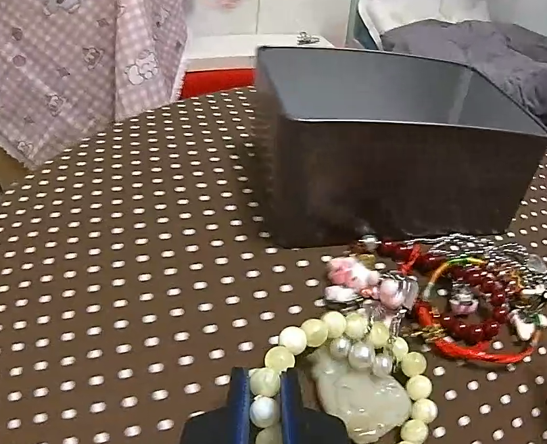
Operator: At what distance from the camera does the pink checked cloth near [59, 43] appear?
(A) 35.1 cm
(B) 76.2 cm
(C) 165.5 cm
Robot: B
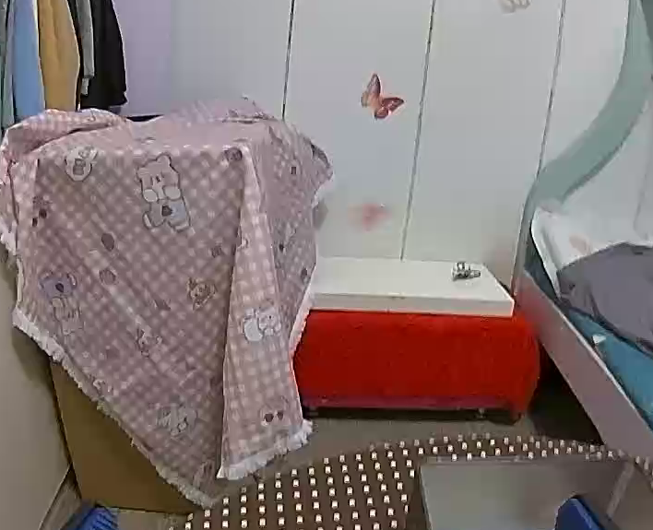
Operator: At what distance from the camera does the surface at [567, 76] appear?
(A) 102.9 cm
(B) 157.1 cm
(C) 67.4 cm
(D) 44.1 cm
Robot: B
